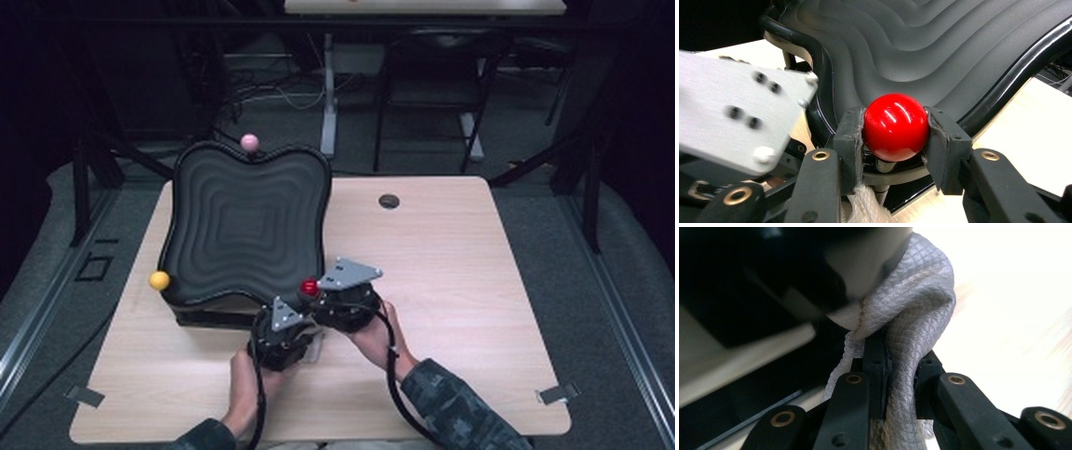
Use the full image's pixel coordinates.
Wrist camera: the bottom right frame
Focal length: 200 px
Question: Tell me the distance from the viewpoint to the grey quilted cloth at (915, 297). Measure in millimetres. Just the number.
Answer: 85

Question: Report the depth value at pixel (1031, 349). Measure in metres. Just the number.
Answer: 0.14

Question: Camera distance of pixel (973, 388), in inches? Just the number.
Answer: 3

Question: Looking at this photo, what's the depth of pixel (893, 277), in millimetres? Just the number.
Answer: 85

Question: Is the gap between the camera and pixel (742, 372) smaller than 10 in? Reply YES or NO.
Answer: YES

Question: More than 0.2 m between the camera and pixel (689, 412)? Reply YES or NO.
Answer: NO

